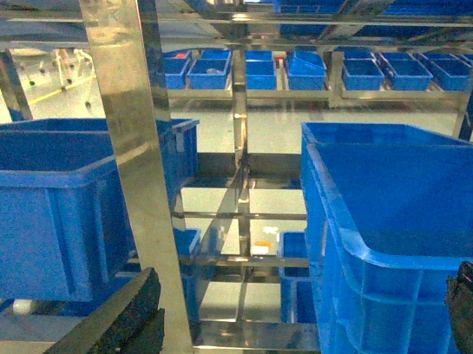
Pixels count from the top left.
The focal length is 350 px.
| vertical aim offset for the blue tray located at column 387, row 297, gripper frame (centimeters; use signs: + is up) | -9.6 |
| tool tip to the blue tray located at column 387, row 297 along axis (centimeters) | 8.8 |
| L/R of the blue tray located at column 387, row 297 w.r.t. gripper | right |
